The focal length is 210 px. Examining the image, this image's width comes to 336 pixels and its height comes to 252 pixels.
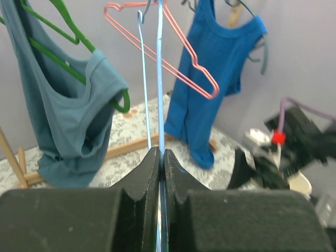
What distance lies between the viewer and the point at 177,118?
0.740m

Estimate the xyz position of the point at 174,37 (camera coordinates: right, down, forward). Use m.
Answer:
(0.046, -0.387, 0.879)

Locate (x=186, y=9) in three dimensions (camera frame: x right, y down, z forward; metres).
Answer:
(0.091, -0.472, 0.816)

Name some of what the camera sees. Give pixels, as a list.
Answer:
- hanger wire [160, 78]

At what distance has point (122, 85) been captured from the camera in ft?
1.077

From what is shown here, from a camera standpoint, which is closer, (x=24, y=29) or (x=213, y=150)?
(x=24, y=29)

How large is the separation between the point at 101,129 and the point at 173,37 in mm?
614

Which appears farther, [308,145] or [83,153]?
[83,153]

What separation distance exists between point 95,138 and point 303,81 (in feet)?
1.988

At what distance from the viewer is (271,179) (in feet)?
1.234

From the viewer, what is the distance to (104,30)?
0.644 meters

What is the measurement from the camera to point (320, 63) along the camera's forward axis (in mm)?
556

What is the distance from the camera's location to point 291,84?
632 millimetres

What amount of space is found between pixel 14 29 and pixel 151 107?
575mm

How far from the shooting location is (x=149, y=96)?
0.963 m

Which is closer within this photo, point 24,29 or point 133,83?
point 24,29

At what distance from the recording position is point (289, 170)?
0.385 meters

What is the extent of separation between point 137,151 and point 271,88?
1.634 ft
